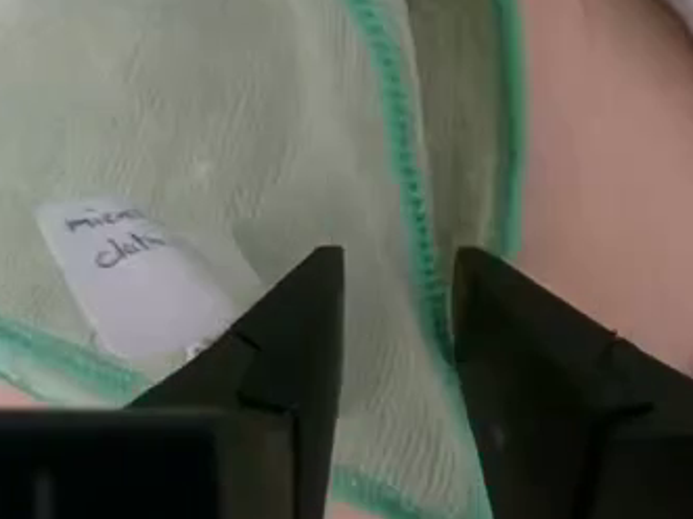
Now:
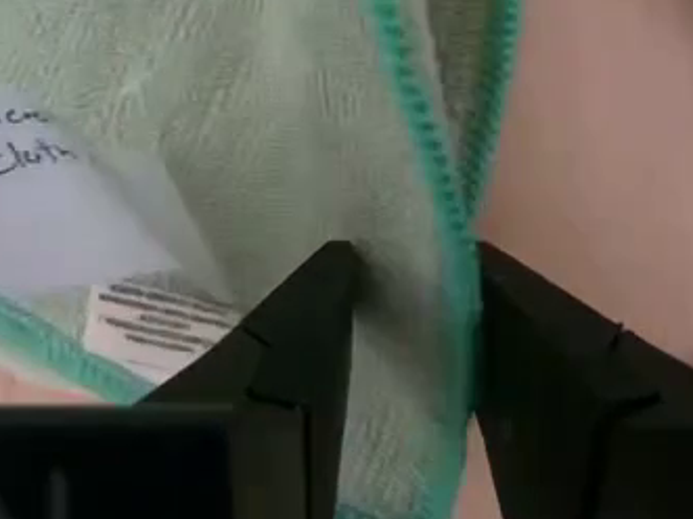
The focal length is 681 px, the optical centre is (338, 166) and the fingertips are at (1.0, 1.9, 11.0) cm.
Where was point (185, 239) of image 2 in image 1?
[249, 293]
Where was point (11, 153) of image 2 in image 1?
[114, 248]
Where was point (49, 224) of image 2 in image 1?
[139, 294]
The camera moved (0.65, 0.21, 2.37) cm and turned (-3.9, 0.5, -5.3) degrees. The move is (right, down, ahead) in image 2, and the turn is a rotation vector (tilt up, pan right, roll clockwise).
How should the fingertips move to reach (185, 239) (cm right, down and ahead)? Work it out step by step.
Match in image 1: (249, 293)
Lens distortion: small
Corrected for the turn = (249, 293) rotated by (3.9, -0.5, 5.3) degrees = (235, 237)
Parallax in x = 235 - 185 = 50 px
Pixels from centre = 235 - 338 = -103 px
Depth = (focal length · move right - pixels from centre · move ahead) / parallax = (681 · 0.65 - (-103) · 2.37) / 50 = (442.65 - (-244.11)) / 50 = 686.76 / 50 = 13.7 cm
Right of the camera = (x - centre x) · depth / focal length = (185 - 338) · 13.7 / 681 = -3.1 cm
Down from the camera = (y - centre y) · depth / focal length = (239 - 166) · 13.7 / 681 = 1.5 cm
From the fingertips = (right, down, depth) - fingertips = (-3.1, 1.5, 13.7) - (1.0, 1.9, 11.0) = (-4.1, -0.4, 2.7) cm
Between the fingers? no
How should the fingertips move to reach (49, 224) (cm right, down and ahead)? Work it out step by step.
Match in image 1: (139, 294)
Lens distortion: small
Corrected for the turn = (139, 294) rotated by (3.9, -0.5, 5.3) degrees = (126, 228)
Parallax in x = 126 - 49 = 77 px
Pixels from centre = 126 - 338 = -212 px
Depth = (focal length · move right - pixels from centre · move ahead) / parallax = (681 · 0.65 - (-212) · 2.37) / 77 = (442.65 - (-502.44)) / 77 = 945.09 / 77 = 12.3 cm
Right of the camera = (x - centre x) · depth / focal length = (49 - 338) · 12.3 / 681 = -5.2 cm
Down from the camera = (y - centre y) · depth / focal length = (224 - 166) · 12.3 / 681 = 1.0 cm
From the fingertips = (right, down, depth) - fingertips = (-5.2, 1.0, 12.3) - (1.0, 1.9, 11.0) = (-6.2, -0.9, 1.3) cm
Between the fingers? no
